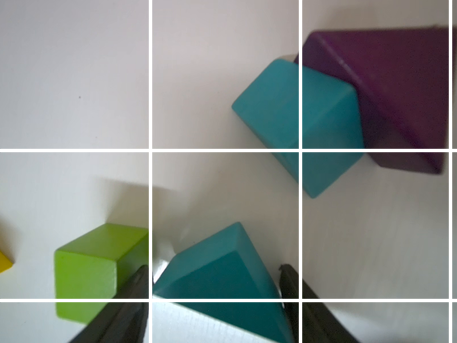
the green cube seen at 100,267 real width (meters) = 0.030
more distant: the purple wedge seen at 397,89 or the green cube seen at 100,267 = green cube
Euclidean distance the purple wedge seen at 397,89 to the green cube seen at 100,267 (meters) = 0.121
